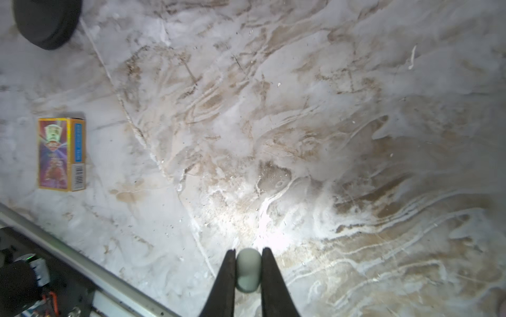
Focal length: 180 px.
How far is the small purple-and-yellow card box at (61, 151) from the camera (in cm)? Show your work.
Physical span: about 8.8 cm
Opposite edges: (61, 117), (61, 190)
Apparent span = 190 - 117 = 73 px
Distance from the camera = focal length * physical span / apparent span = 180 * 8.8 / 73 = 21.7 cm
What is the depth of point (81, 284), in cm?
23.6
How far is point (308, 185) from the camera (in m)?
0.170
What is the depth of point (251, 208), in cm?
18.4
